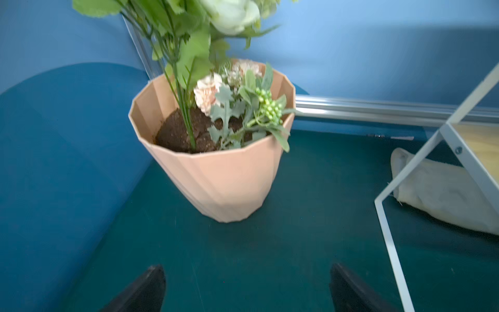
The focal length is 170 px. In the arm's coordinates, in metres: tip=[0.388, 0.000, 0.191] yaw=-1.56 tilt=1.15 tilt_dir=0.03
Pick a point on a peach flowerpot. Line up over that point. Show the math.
Peach flowerpot: at (226, 195)
Going straight down, the gripper lands at: (251, 294)
Offset right in the picture ≈ -0.026 m
Offset up in the picture ≈ 0.075 m
Picture right, in the arm's axes = (cos(yaw), sin(yaw)) = (cos(-1.56), sin(-1.56)) = (0.011, -1.000)
Picture up, in the arm's axes = (-sin(yaw), cos(yaw)) = (1.000, 0.011)
Move = offset right × picture right + offset up × picture up = -0.026 × (0.011, -1.000) + 0.075 × (1.000, 0.011) = (0.075, 0.027) m
Goal = tip + move = (0.388, 0.000) + (0.075, 0.027) = (0.463, 0.027) m
Length of the move = √(0.075² + 0.027²) = 0.080 m
Lined up before moving (within 0.02 m)? 0.080 ≥ 0.02, so no
